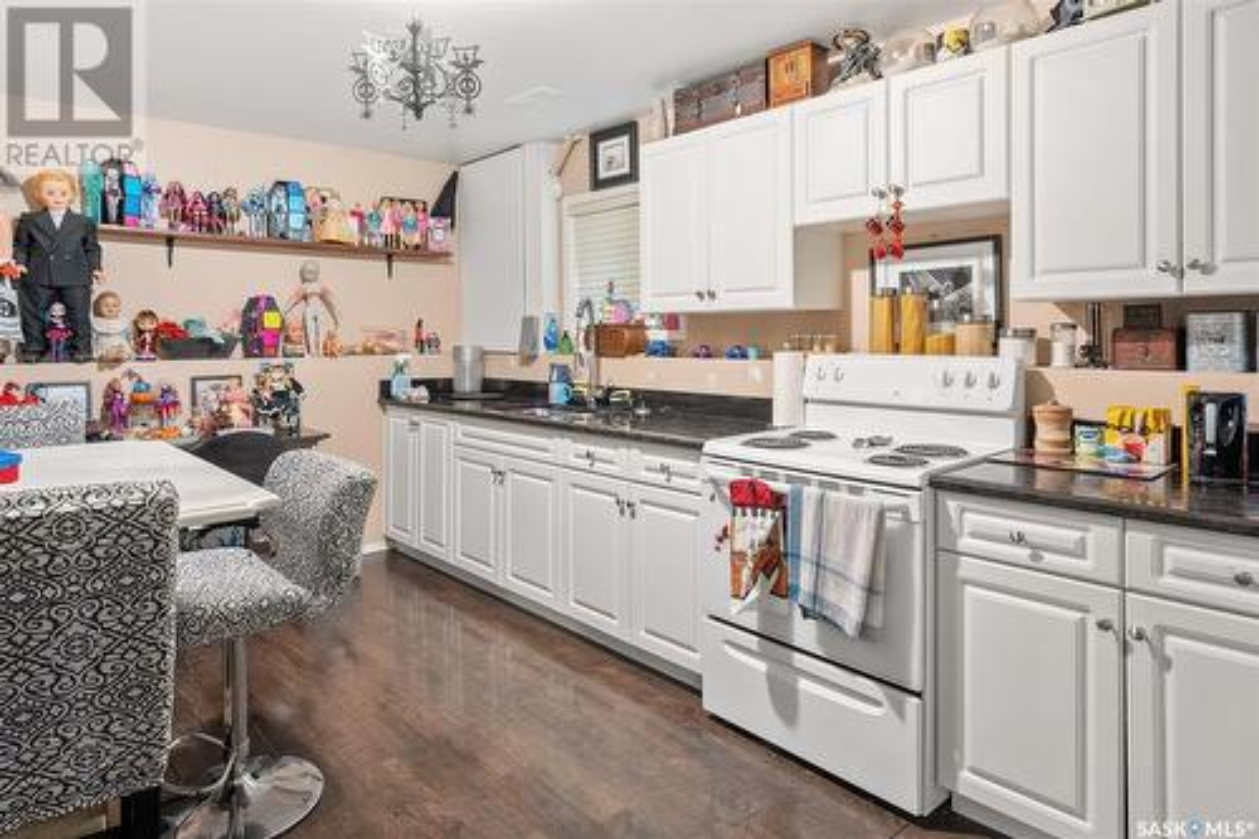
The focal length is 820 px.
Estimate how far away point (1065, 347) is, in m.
2.545
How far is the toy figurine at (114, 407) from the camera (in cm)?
394.7
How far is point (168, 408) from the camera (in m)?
4.141
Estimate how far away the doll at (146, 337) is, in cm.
412.9
